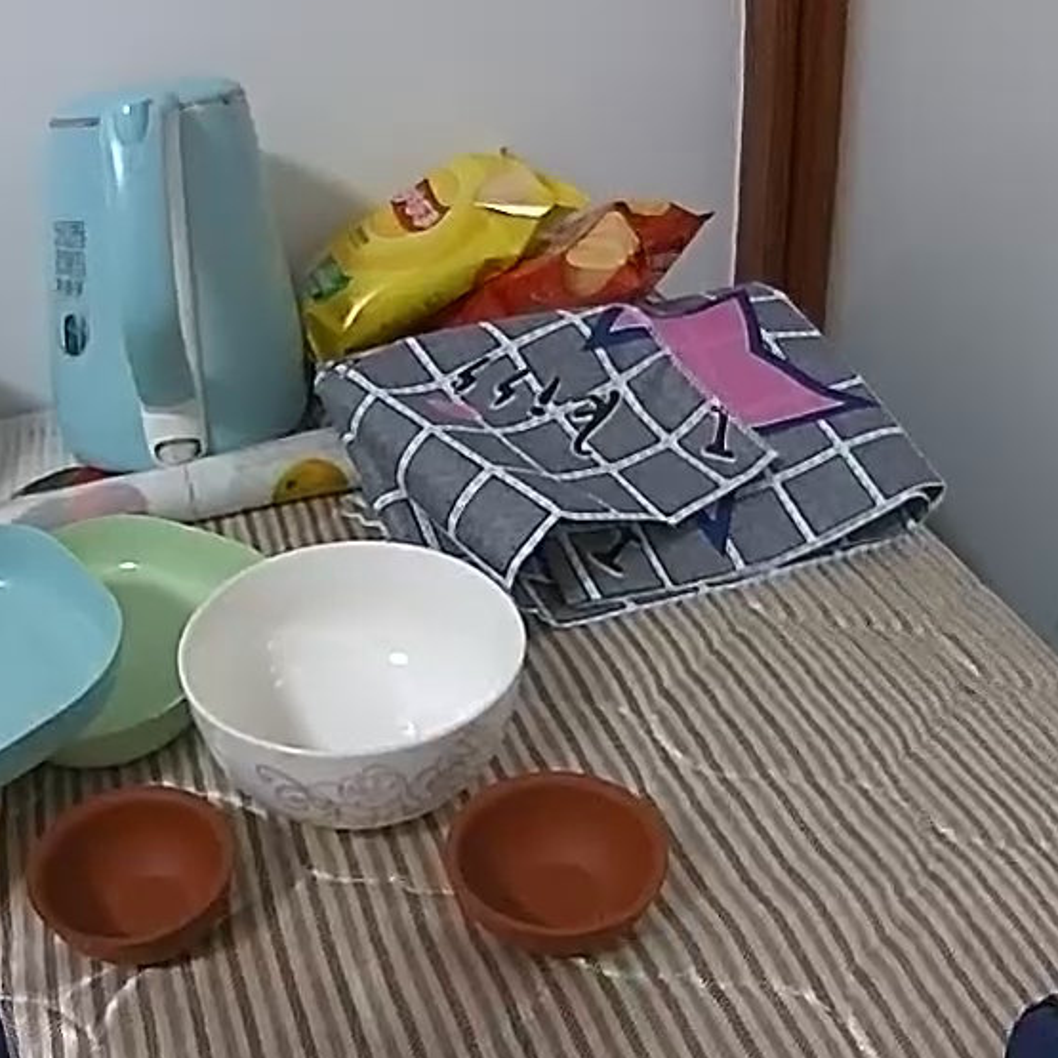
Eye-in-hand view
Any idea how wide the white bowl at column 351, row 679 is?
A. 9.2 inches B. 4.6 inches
B
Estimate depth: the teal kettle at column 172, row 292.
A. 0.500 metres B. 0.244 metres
A
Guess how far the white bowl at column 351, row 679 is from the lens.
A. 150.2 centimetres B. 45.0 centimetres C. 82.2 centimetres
B
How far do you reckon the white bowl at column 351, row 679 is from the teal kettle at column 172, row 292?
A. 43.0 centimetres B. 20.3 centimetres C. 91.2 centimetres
B
